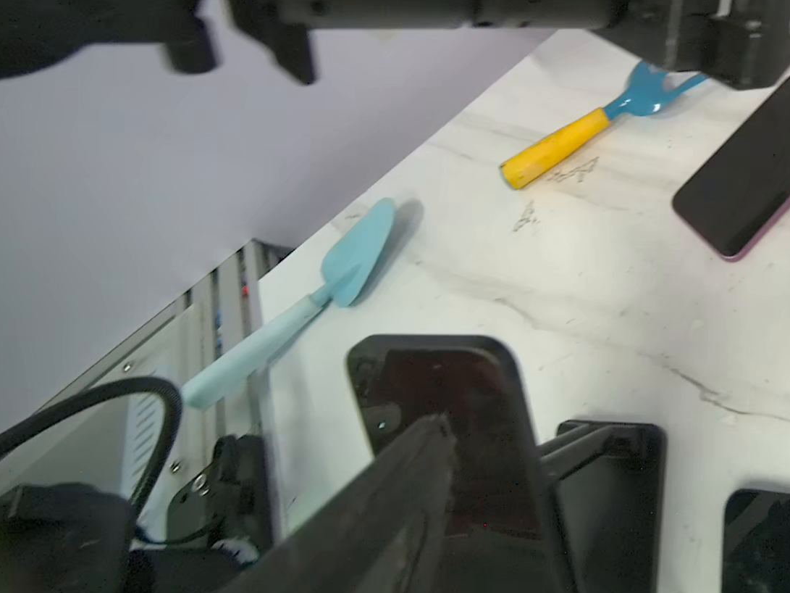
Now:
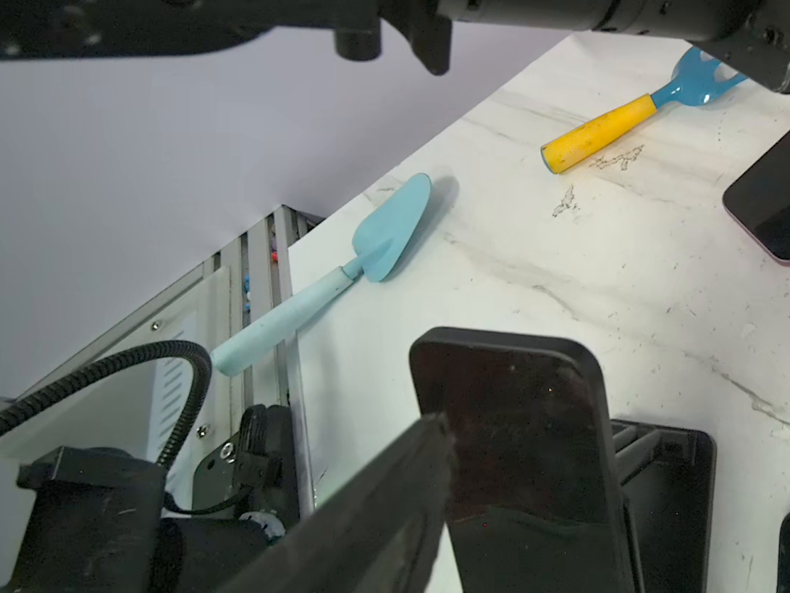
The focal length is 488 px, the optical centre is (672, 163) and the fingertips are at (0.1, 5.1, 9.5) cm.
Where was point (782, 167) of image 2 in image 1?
[724, 168]
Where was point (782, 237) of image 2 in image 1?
[725, 235]
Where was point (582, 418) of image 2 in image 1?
[501, 411]
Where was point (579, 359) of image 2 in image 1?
[494, 352]
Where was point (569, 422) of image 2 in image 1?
[490, 417]
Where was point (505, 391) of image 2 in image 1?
[431, 391]
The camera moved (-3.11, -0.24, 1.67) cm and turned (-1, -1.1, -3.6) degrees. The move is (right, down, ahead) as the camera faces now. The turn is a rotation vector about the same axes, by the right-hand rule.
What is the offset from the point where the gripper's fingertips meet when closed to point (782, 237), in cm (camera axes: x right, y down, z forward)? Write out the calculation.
In image 1: (725, 235)
Lens distortion: small
Without the rotation = (725, 235) rotated by (1, 1.1, 3.6) degrees = (730, 230)
Parallax in x = 730 - 782 = -52 px
Pixels from centre = 730 - 672 = 58 px
Depth = (focal length × move right - pixels from centre × move ahead) / parallax = (488 × (-3.11) - 58 × 1.67) / (-52) = (-1517.68 - 96.86) / (-52) = -1614.54 / (-52) = 31.0 cm
Right of the camera ≈ 7.1 cm
Down from the camera ≈ 4.4 cm
Offset = (right, down, depth) - fingertips = (7.1, 4.4, 31.0) - (0.1, 5.1, 9.5) = (7.0, -0.7, 21.5) cm
Between the fingers? no
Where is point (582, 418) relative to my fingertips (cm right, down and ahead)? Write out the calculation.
In image 1: (501, 411)
Lens distortion: small
Without the rotation = (501, 411) rotated by (1, 1.1, 3.6) degrees = (498, 388)
Parallax in x = 498 - 582 = -84 px
Pixels from centre = 498 - 672 = -174 px
Depth = (focal length × move right - pixels from centre × move ahead) / parallax = (488 × (-3.11) - (-174) × 1.67) / (-84) = (-1517.68 - (-290.58)) / (-84) = -1227.1 / (-84) = 14.6 cm
Right of the camera ≈ -2.7 cm
Down from the camera ≈ 7.1 cm
Offset = (right, down, depth) - fingertips = (-2.7, 7.1, 14.6) - (0.1, 5.1, 9.5) = (-2.8, 2.0, 5.1) cm
Between the fingers? no
